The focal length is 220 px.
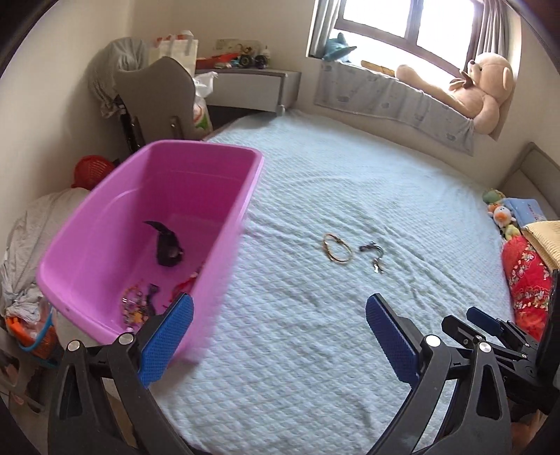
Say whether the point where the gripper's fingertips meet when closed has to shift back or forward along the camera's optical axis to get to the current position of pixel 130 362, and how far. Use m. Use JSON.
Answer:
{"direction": "back", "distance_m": 0.081}

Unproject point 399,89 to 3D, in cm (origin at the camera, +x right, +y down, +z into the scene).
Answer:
(72.7, -88.0, 93.3)

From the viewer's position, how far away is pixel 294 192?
59.6cm

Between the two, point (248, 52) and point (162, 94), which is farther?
point (248, 52)

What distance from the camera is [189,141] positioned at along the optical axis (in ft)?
1.188

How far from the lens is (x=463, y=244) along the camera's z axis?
1.886 ft

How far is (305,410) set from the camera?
0.800 ft

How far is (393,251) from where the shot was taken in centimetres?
49.1

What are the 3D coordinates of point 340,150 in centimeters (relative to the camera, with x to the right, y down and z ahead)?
(26.0, -36.2, 85.4)

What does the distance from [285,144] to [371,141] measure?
0.550 m

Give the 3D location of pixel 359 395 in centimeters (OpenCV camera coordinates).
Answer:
(13.2, 26.7, 26.4)

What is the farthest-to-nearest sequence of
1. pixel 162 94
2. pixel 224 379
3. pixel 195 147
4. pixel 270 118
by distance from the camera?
pixel 270 118
pixel 162 94
pixel 195 147
pixel 224 379

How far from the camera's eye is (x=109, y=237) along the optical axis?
0.942 feet

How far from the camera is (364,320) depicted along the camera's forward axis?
365 mm

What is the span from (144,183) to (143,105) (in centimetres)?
63.4

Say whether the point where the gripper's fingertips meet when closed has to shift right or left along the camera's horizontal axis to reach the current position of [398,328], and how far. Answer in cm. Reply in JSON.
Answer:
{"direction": "right", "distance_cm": 5.2}

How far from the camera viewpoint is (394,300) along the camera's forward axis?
1.304ft

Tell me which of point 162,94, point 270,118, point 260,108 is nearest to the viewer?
point 162,94

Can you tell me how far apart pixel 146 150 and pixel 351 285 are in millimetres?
496

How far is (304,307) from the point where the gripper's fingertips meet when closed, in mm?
267

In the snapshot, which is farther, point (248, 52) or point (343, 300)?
point (248, 52)

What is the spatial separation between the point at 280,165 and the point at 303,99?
813 mm

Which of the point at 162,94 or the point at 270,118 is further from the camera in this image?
the point at 270,118

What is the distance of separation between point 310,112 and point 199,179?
111.5 centimetres

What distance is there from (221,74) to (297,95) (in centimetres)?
55.4

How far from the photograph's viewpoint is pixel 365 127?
3.838 ft

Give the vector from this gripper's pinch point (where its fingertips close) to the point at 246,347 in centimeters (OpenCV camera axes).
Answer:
(-5.4, 14.7, 17.8)
